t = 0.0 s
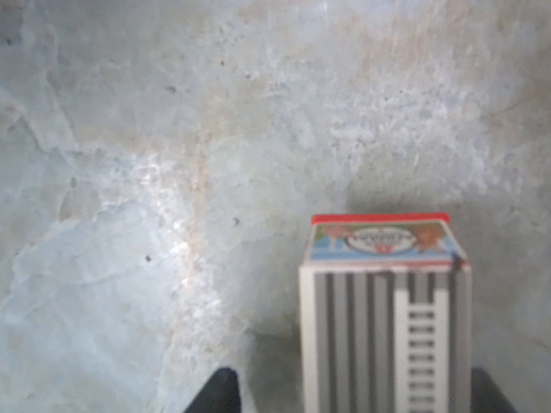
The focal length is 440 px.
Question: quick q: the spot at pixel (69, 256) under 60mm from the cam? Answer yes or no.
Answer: No

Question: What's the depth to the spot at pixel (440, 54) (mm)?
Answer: Approximately 91mm

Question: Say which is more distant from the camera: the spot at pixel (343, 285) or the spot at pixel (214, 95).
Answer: The spot at pixel (214, 95)

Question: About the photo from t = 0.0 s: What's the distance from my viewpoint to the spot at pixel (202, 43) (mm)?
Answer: Approximately 99mm

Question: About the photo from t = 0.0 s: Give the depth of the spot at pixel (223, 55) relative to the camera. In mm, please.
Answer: Approximately 99mm

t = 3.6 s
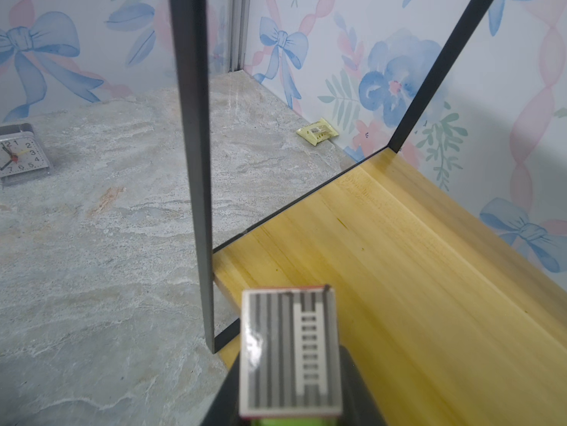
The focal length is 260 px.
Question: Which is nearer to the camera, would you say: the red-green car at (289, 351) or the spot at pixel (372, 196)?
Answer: The red-green car at (289, 351)

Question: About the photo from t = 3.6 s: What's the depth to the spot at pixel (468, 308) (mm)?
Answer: Approximately 158mm

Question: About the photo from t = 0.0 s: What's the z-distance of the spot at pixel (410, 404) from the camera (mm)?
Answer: Approximately 70mm

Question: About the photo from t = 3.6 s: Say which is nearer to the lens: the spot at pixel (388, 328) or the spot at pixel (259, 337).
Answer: The spot at pixel (259, 337)

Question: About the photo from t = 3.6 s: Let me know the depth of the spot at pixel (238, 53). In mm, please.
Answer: Approximately 640mm

